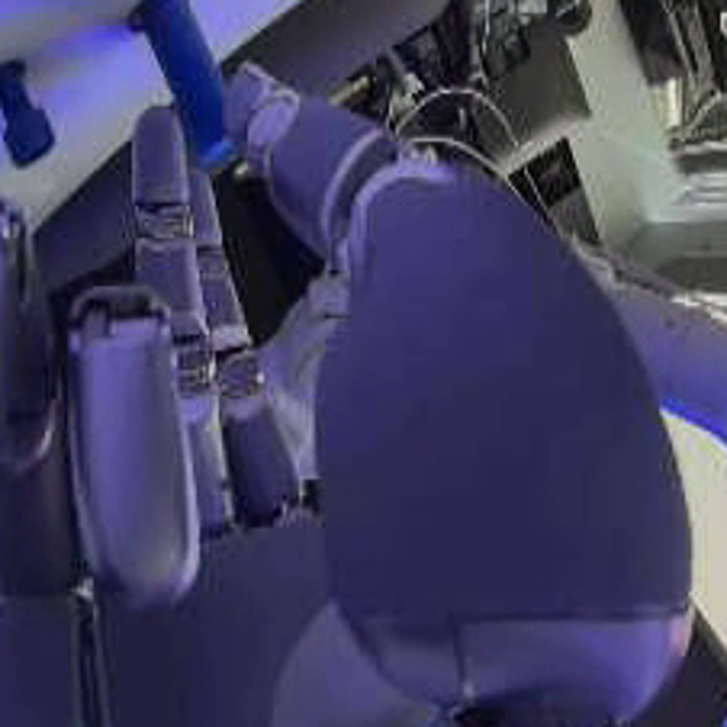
- Out of the point at (252, 40) and the blue peg near (181, 69), which one is the farther away?
A. the blue peg near (181, 69)
B. the point at (252, 40)
- B. the point at (252, 40)
- Say whether the point at (117, 130) is located less than 12 in from the camera that shot this.
A. Yes
B. No
- A. Yes
- In this image, which is closer: the point at (632, 178) or the point at (516, 40)?
A. the point at (632, 178)
B. the point at (516, 40)
- B. the point at (516, 40)
- what is distance of the point at (522, 82) to the camera
A. 317 in
B. 96 in
C. 53 in
D. 174 in
- C. 53 in
